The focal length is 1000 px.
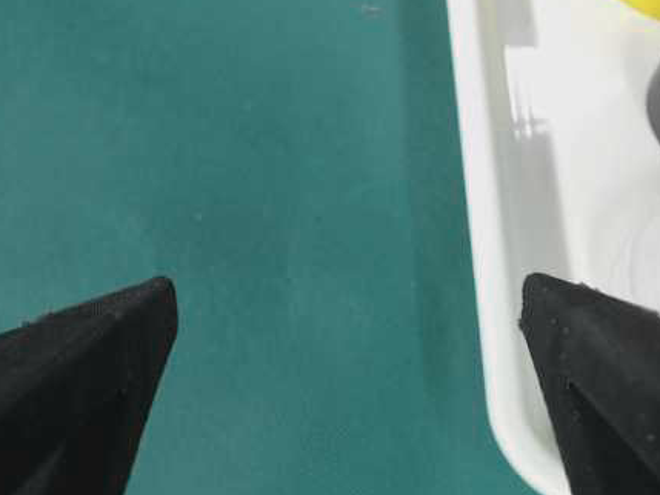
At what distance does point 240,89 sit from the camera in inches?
14.03

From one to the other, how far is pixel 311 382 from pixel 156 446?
51mm

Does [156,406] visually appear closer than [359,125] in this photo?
Yes

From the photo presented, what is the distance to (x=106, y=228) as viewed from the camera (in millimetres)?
330

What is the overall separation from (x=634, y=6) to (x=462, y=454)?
190mm

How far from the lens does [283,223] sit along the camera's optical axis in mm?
334

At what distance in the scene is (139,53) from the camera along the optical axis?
1.183 feet

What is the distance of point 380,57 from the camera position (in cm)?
36.5

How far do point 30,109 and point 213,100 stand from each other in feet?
0.204

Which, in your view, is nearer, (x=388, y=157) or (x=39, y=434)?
(x=39, y=434)

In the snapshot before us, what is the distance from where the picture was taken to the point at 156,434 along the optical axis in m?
0.301

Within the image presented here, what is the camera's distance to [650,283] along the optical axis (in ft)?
1.029

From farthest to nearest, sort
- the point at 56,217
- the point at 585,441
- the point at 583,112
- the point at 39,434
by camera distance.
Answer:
the point at 583,112
the point at 56,217
the point at 585,441
the point at 39,434

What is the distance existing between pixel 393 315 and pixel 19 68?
0.158 meters

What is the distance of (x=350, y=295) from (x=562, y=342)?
0.622ft

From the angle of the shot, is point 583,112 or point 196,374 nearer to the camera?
point 196,374

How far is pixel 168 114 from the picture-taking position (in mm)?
350

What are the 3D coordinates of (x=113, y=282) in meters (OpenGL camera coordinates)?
(-0.069, -0.011, -0.322)

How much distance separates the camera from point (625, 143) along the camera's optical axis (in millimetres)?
355

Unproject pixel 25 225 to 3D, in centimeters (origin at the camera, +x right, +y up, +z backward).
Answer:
(-9.9, 0.7, -32.9)

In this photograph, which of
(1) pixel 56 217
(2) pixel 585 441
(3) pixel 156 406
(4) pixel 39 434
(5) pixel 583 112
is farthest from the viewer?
(5) pixel 583 112

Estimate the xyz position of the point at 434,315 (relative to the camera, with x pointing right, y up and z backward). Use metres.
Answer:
(0.034, -0.022, -0.322)

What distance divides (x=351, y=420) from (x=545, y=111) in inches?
5.33
